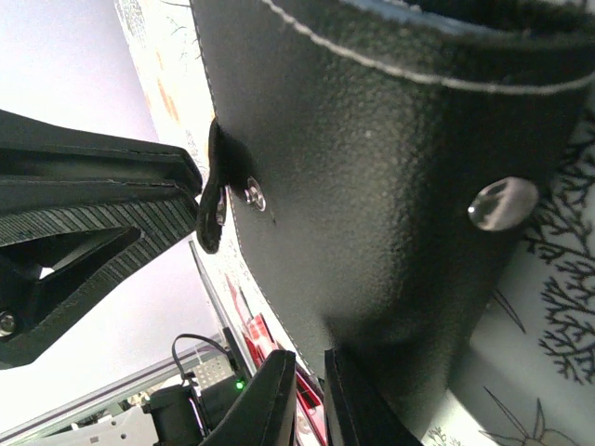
what depth is the spot at [280, 299] at -> 118 mm.
What's the camera depth reading for the spot at [172, 70]? -> 253 mm.
At what distance from the camera does the spot at [20, 126] appear? -> 103 mm.
Please tell me the depth of the spot at [277, 95] as seen from the camera. -> 63 mm.
Find the real distance, not the image one, between the spot at [277, 95] and the spot at [277, 420]. -> 51 mm.
